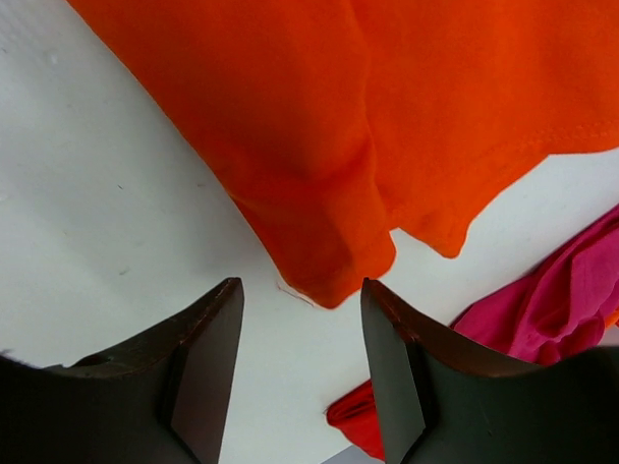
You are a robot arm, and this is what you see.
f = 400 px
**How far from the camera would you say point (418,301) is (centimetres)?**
29.3 centimeters

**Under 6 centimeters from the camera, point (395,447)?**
no

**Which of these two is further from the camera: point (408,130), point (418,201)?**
point (418,201)

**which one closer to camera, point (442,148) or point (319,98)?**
point (319,98)

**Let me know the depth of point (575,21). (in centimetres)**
16.4 centimeters

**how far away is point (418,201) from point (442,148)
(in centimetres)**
2.8 centimeters

